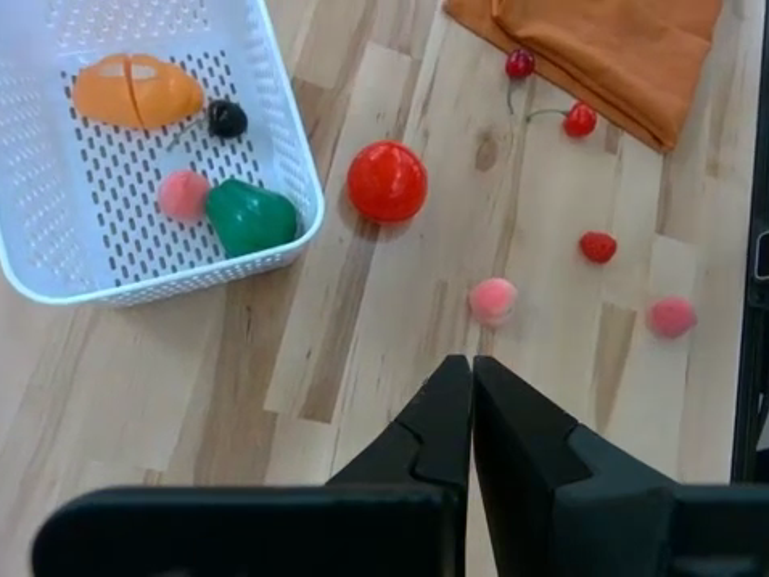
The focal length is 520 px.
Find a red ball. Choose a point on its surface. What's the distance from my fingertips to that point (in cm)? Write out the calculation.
Where the fingertips would meet: at (479, 383), depth ≈ 11.0 cm
Red ball: at (386, 180), depth ≈ 33.9 cm
Ahead = object depth − fingertip depth = 33.9 − 11.0 = 22.9 cm
Right of the fingertips ≈ -3.9 cm
Down from the fingertips ≈ -9.2 cm
Distance = √(ahead² + right² + down²) = √(22.9² + (-3.9)² + (-9.2)²) = 25.0 cm
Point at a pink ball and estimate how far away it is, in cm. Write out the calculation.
Location: (182, 192)
Edges: (177, 217), (189, 170)
Apparent size = √((189 − 177)² + (217 − 170)²) = 49 px
True size ≈ 3.0 cm
Depth = focal length × true size ÷ apparent size = 520 × 3.0 ÷ 49 = 31.8 cm
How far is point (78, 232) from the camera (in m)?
0.315
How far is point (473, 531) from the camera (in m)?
0.355
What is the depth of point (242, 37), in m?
0.337
